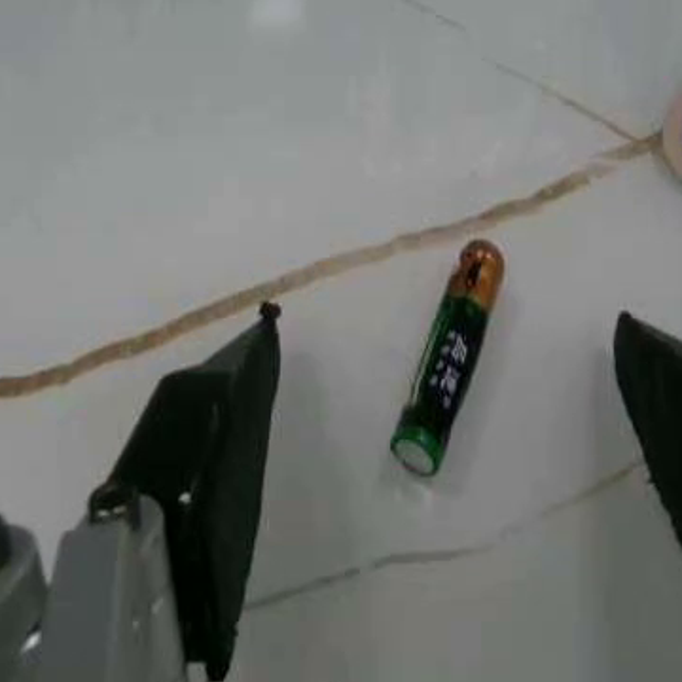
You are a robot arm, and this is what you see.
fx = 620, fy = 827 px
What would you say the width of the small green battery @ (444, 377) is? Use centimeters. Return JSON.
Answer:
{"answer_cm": 1.1}
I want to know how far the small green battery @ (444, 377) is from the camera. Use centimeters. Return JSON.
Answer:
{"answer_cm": 11.9}
